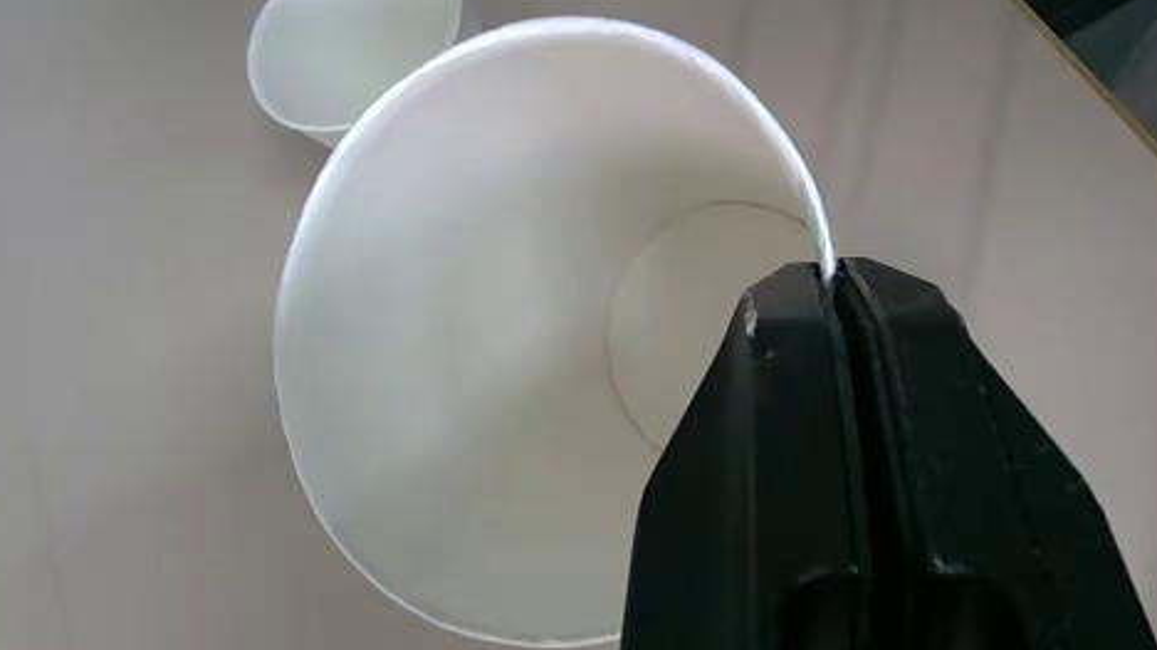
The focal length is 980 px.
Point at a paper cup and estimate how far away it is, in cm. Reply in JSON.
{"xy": [535, 236], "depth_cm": 15.2}
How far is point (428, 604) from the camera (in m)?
0.11
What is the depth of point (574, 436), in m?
0.16
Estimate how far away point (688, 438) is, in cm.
7.0
